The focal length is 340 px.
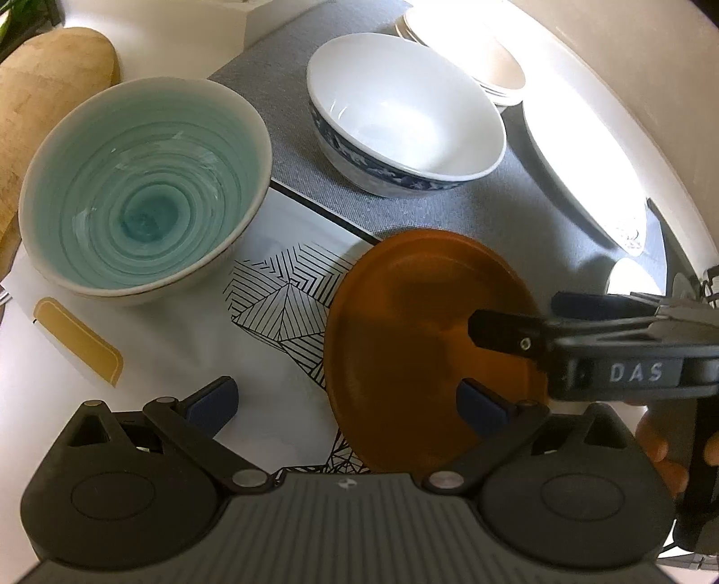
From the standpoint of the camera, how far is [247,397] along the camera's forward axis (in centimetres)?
14.4

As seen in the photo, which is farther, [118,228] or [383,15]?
[383,15]

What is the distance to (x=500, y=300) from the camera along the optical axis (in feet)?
0.65

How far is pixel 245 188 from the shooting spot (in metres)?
0.14

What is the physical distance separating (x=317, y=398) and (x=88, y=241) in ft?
0.46

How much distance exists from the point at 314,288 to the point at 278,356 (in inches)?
1.56

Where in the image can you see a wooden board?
(40,103)

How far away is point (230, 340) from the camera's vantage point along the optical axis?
151 mm

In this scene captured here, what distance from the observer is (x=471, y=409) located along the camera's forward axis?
0.12 metres

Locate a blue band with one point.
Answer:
(375,166)

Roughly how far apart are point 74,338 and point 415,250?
19.3 cm

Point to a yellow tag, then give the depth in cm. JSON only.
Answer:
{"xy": [78, 348], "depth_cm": 13.2}

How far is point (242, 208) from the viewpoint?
0.458ft

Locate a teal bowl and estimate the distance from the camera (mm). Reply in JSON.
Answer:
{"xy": [139, 189], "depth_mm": 152}

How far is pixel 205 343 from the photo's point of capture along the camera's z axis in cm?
14.8

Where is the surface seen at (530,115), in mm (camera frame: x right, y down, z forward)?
(167, -174, 248)

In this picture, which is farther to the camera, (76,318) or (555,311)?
(555,311)

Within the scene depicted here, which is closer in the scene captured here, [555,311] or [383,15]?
[555,311]

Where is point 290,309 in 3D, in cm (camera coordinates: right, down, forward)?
(-2.9, 0.3, 16.4)

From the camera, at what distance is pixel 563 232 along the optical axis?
0.24 metres

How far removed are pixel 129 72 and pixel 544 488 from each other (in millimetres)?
341

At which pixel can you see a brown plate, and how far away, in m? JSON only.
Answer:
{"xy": [417, 333], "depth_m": 0.178}
